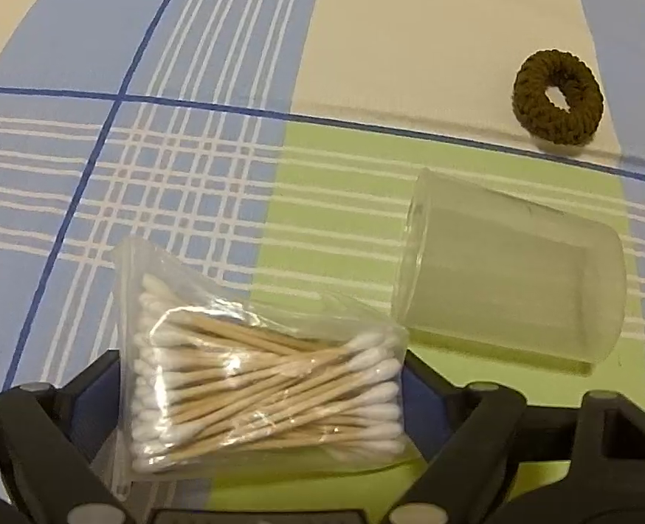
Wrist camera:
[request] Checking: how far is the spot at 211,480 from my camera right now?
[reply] 14.4 centimeters
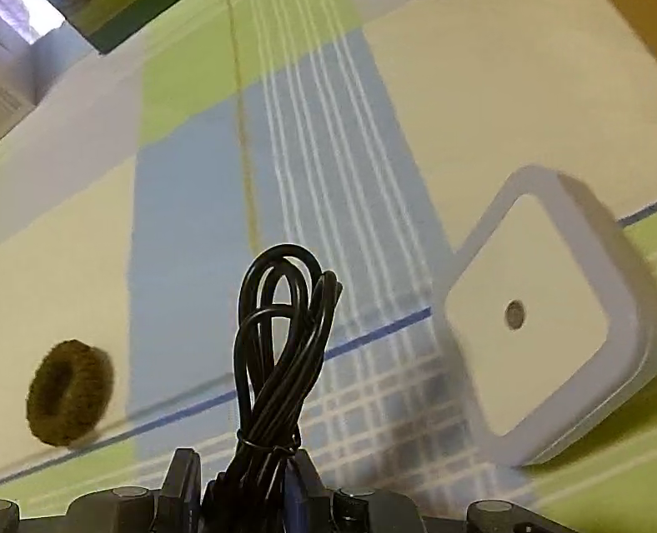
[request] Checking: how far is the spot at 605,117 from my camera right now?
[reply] 21.9 centimeters
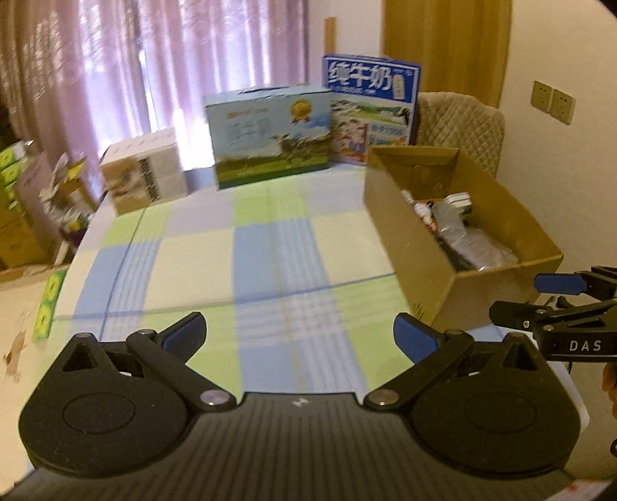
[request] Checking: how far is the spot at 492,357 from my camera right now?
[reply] 6.9 centimeters
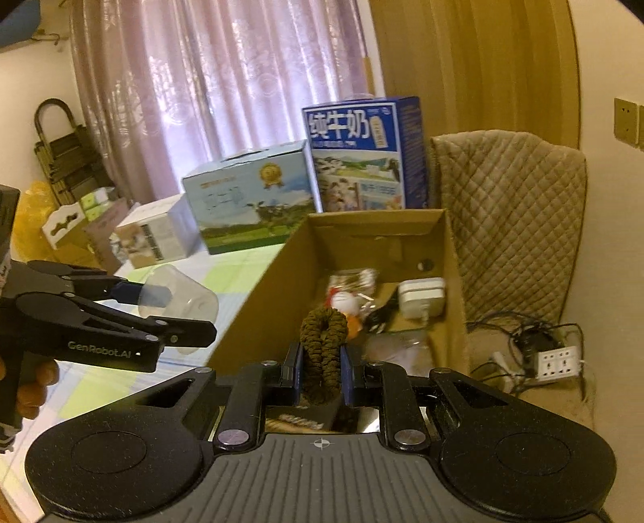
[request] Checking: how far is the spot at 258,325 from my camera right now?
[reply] 32.4 centimeters
